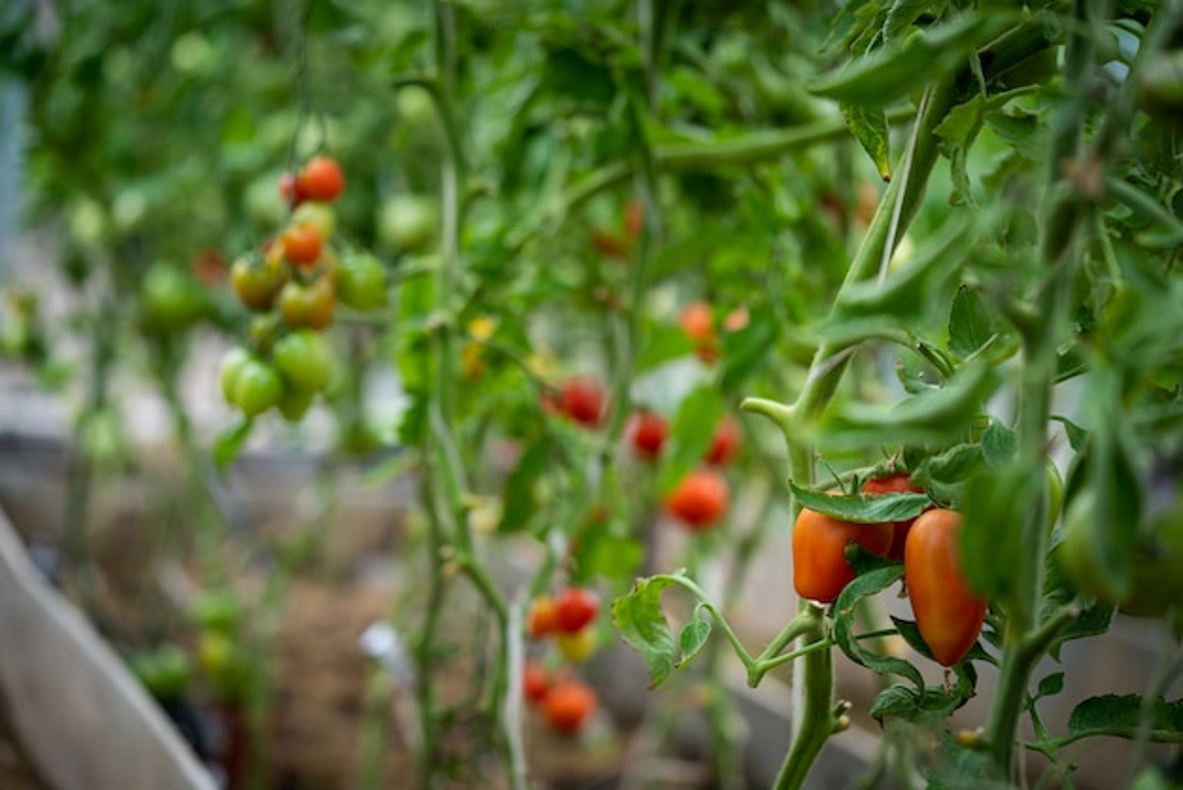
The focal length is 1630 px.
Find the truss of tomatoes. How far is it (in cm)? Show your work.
Pixel: (297, 299)
Edges: (261, 412), (337, 163)
Size in the image = √((337 - 261)² + (412 - 163)²) = 260 px
Actual size ≈ 19.6 cm
Distance from the camera = focal length · actual size / size in the image = 1630 · 19.6 / 260 = 122.9 cm
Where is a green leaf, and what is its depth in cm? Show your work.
Pixel: (862, 505)
Edges: (794, 498), (930, 505)
Size in the image = √((930 - 794)² + (505 - 498)²) = 136 px
Actual size ≈ 6.7 cm
Distance from the camera = focal length · actual size / size in the image = 1630 · 6.7 / 136 = 80.3 cm
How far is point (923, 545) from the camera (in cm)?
77.5
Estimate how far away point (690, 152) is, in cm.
143.0
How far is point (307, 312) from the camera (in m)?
1.221
